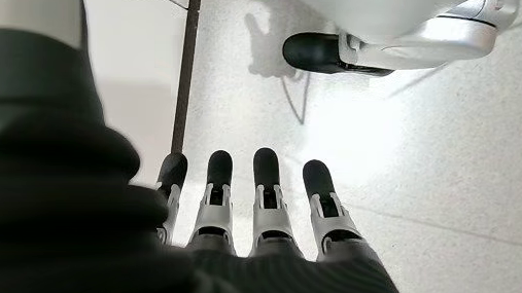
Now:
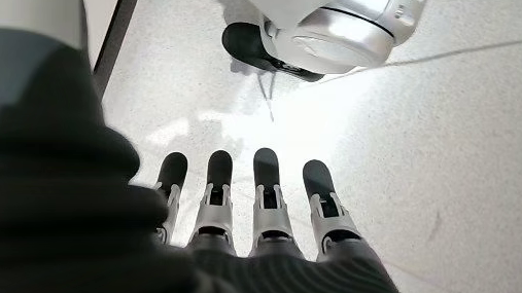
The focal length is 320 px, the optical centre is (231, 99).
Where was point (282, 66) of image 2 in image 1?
[351, 67]
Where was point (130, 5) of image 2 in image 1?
[191, 47]
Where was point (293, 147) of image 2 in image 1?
[382, 143]
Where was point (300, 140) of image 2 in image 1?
[387, 135]
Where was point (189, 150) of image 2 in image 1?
hidden
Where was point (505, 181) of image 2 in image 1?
out of view
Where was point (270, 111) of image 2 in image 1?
[347, 112]
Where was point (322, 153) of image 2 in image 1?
[415, 143]
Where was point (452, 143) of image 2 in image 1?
out of view
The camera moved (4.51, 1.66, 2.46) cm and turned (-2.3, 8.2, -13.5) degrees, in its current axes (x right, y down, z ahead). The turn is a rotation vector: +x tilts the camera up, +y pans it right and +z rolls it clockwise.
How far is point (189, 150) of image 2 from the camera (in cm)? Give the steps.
In image 1: hidden, so can't triangulate
Estimated depth ≈ 59.4 cm
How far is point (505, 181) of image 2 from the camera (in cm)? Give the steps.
In image 1: out of view, so can't triangulate
Estimated depth ≈ 55.1 cm
